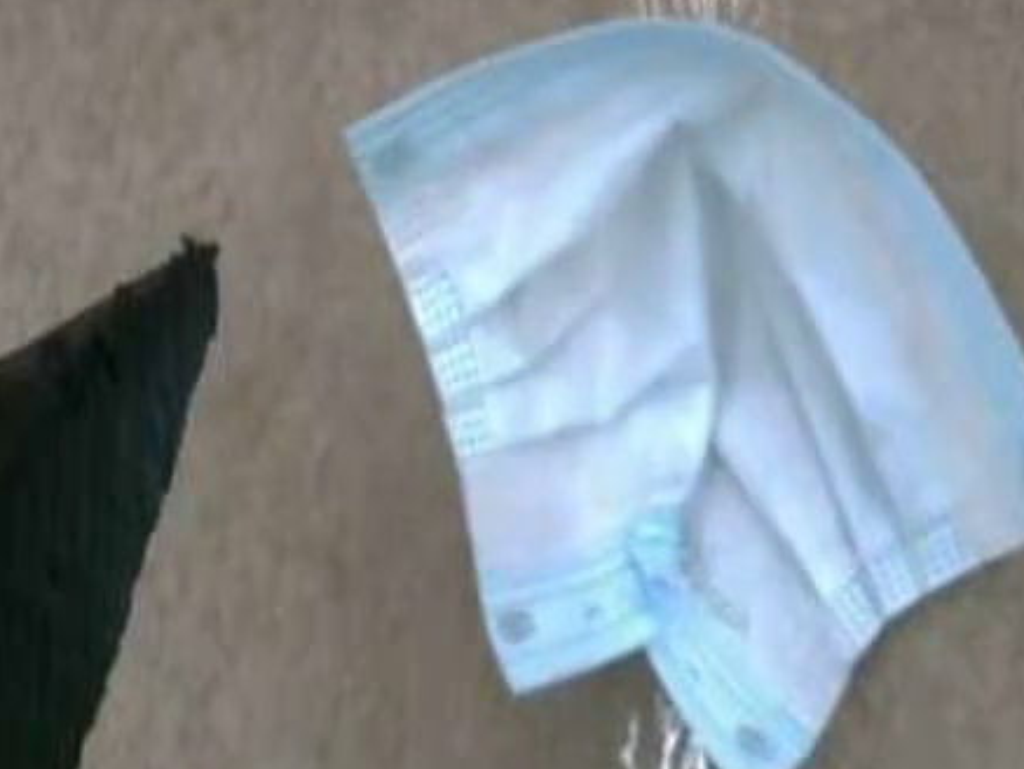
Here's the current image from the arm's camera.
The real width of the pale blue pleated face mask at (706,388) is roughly 0.102 m.
